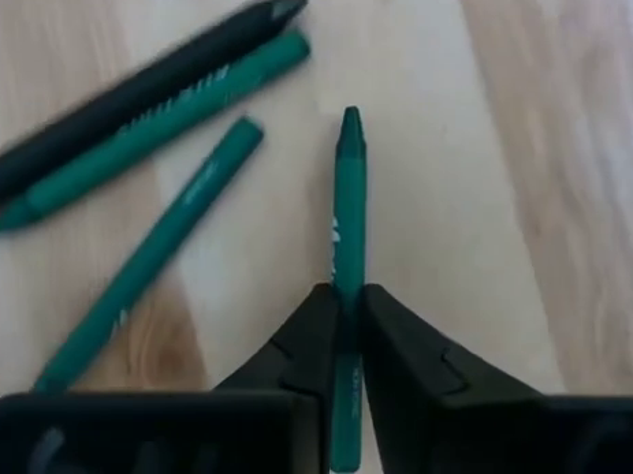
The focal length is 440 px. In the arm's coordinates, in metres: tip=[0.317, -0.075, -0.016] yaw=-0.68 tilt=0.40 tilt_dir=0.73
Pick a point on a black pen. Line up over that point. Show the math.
Black pen: pixel (75, 133)
Spot straight below the gripper: (352, 309)
Error right in the image ≈ -0.062 m
Error up in the image ≈ 0.040 m
Image right, in the arm's axes = (cos(yaw), sin(yaw)) = (cos(-0.68), sin(-0.68)) = (0.778, -0.629)
Image up, in the arm's axes = (-sin(yaw), cos(yaw)) = (0.629, 0.778)
Move = error right · image right + error up · image up = -0.062 · (0.778, -0.629) + 0.040 · (0.629, 0.778) = (-0.023, 0.070) m
Target = tip + move = (0.317, -0.075) + (-0.023, 0.070) = (0.294, -0.005) m
Length of the move = √((-0.023)² + 0.070²) = 0.074 m
Lined up already (within 0.02 m)? 0.074 ≥ 0.02, so no
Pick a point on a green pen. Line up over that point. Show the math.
Green pen: pixel (347, 201)
Spot straight below the gripper: (352, 309)
Error right in the image ≈ -0.003 m
Error up in the image ≈ 0.025 m
Image right, in the arm's axes = (cos(yaw), sin(yaw)) = (cos(-0.68), sin(-0.68)) = (0.778, -0.629)
Image up, in the arm's axes = (-sin(yaw), cos(yaw)) = (0.629, 0.778)
Move = error right · image right + error up · image up = -0.003 · (0.778, -0.629) + 0.025 · (0.629, 0.778) = (0.013, 0.021) m
Target = tip + move = (0.317, -0.075) + (0.013, 0.021) = (0.330, -0.054) m
Length of the move = √(0.013² + 0.021²) = 0.025 m
Lined up already (within 0.02 m)? 0.025 ≥ 0.02, so no
